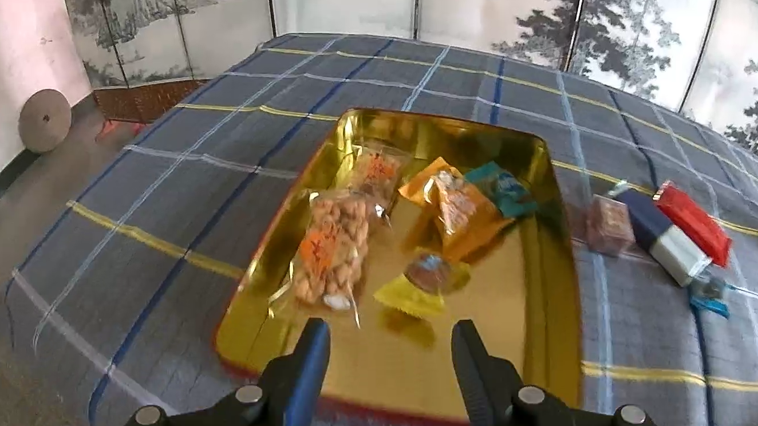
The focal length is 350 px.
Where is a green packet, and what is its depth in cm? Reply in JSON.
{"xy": [498, 185], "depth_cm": 26.5}
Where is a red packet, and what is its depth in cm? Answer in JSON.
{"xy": [676, 206], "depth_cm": 27.7}
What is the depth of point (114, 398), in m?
0.158
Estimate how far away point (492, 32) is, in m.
0.916
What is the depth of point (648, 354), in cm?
18.7
